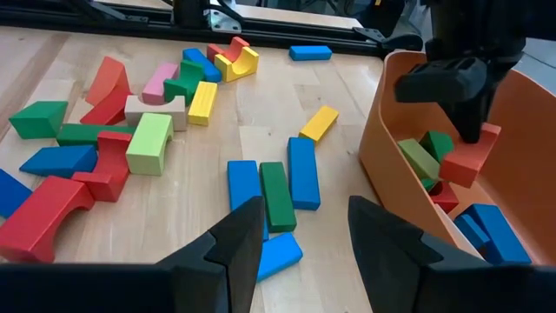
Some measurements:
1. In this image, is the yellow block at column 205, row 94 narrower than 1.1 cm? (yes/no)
No.
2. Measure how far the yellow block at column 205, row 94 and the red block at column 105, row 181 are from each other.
16.2 cm.
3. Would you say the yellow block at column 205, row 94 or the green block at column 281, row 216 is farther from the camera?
The yellow block.
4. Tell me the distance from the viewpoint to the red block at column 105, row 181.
22.7 cm.
